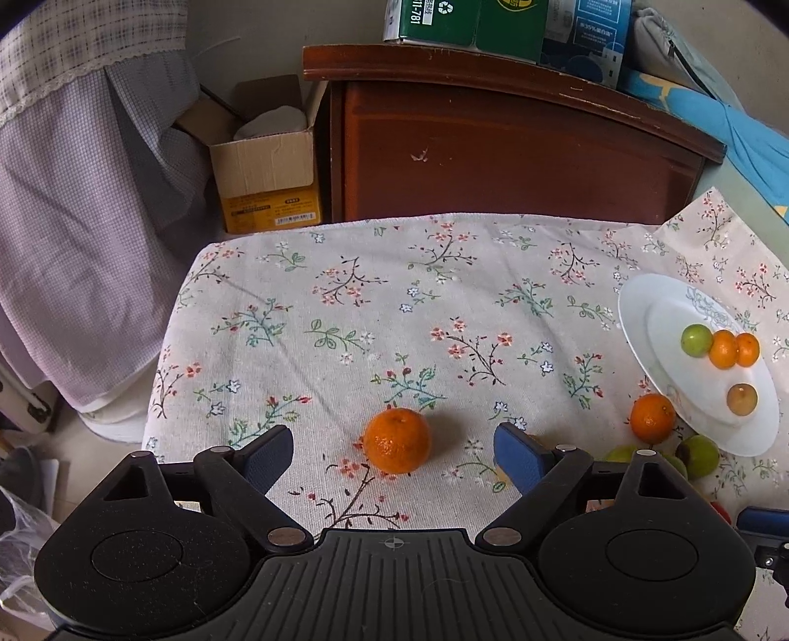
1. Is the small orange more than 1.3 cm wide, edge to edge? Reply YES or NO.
YES
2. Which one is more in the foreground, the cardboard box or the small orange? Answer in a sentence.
Weighing the cardboard box against the small orange for camera distance, the nearer is the small orange.
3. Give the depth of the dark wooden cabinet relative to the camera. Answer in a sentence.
The distance between the lens and the dark wooden cabinet is 28.8 cm.
